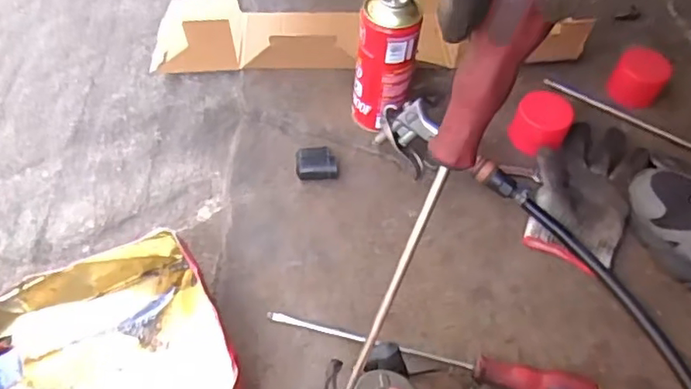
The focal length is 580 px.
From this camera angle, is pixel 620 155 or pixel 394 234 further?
pixel 620 155

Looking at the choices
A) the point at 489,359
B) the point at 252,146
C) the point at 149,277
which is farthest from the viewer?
the point at 252,146

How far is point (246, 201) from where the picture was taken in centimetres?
64.1

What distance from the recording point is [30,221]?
2.189 feet

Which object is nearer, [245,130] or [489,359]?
[489,359]

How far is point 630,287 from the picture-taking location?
61.3cm

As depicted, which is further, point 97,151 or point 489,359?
point 97,151

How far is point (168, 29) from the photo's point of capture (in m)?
0.817

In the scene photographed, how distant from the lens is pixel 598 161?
69.5cm

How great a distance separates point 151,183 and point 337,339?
29.6 centimetres

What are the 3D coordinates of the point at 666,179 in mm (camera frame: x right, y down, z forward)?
(358, -17, 645)

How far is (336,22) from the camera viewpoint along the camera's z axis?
2.841 ft

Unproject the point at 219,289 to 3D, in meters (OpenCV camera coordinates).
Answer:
(-0.126, 0.095, 0.578)

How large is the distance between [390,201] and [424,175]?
0.056 meters

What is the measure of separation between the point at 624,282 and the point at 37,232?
2.133 ft

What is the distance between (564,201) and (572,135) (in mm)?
105

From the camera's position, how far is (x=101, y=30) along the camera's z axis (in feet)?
2.873

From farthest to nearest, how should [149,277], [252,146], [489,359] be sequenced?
[252,146], [149,277], [489,359]

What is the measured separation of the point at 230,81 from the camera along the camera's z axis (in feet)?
2.543

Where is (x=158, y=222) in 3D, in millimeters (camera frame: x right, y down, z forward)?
(-212, 31, 655)

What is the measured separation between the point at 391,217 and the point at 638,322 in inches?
10.70

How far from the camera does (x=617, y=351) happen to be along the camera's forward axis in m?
0.563

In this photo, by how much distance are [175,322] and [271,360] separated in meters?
0.105
